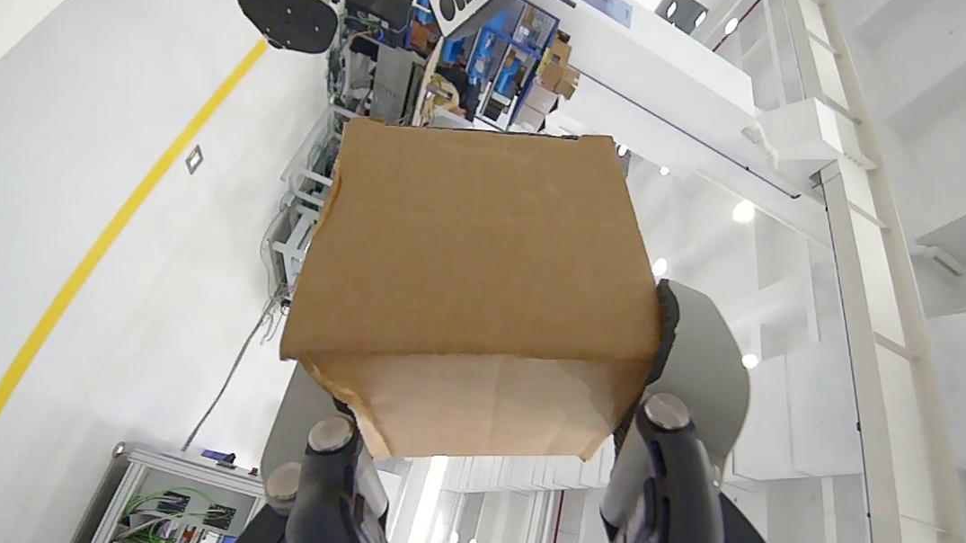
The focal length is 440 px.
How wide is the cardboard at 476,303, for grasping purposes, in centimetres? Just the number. 8
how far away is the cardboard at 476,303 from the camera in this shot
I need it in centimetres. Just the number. 9
